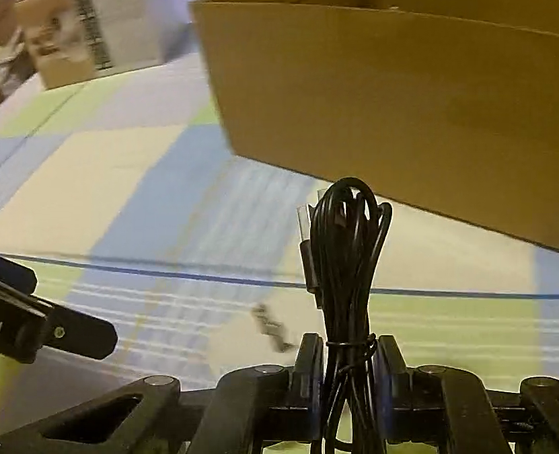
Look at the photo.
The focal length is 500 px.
Tell me how far into the scene point <557, 38> sits, measured from the camera.
1) 0.179 m
2) 0.307 m
1
How far does point <123, 350> lie from the point of view of this shot?
1) 0.541 m
2) 0.384 m
3) 0.193 m
4) 0.272 m
4
Point <56, 33> is how far from the camera?
1) 0.380 m
2) 0.548 m
2
What's the distance to point <183, 253> from the camera position?
1) 0.321 m
2) 0.044 m
3) 0.085 m
4) 0.165 m
1
Which is farther from the spot the photo was taken from, point <557, 48> or point <478, 82>?
1) point <557, 48>
2) point <478, 82>
2
depth from camera for point <387, 291>
1) 0.175 m
2) 0.401 m
3) 0.265 m
4) 0.608 m
3
How far are point <183, 253> and point <387, 291> from each other?
1) 0.133 m
2) 0.037 m
3) 0.020 m
4) 0.070 m
1
What's the length of the vector from point <478, 82> to point <557, 48>?
1) 0.045 m
2) 0.077 m
3) 0.027 m
1
